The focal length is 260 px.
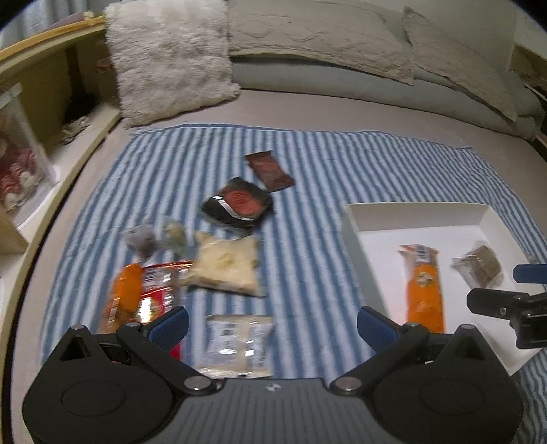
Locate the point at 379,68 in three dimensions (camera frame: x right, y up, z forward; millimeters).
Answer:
(384, 646, 678)

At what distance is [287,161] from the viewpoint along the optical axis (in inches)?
17.30

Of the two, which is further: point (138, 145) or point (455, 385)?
point (138, 145)

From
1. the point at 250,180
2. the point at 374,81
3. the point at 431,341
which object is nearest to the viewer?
the point at 431,341

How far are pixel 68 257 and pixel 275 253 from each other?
281 mm

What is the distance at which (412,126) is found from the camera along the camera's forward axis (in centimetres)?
65.7

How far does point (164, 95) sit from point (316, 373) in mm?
629

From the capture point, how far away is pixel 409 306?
10.44 inches

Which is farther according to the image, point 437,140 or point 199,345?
point 437,140

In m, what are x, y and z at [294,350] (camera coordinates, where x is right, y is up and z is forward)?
(0.022, -0.101, 0.238)

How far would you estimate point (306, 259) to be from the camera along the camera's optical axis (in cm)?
31.4

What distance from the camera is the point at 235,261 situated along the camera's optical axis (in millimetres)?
274

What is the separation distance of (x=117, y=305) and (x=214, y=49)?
25.95 inches

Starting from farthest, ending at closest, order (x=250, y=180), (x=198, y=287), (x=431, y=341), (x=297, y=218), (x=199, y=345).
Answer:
(x=250, y=180) → (x=297, y=218) → (x=198, y=287) → (x=199, y=345) → (x=431, y=341)

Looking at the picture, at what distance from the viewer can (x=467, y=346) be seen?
0.070m

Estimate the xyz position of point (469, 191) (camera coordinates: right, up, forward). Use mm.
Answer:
(447, 132, 439)

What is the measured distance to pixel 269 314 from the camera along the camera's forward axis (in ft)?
0.857

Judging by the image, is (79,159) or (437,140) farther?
(437,140)

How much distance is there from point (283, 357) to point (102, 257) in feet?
0.798

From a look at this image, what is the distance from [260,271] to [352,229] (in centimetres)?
12.2

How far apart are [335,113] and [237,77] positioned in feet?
1.091

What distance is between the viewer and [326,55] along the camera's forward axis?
25.31 inches

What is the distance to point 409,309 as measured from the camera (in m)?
0.264
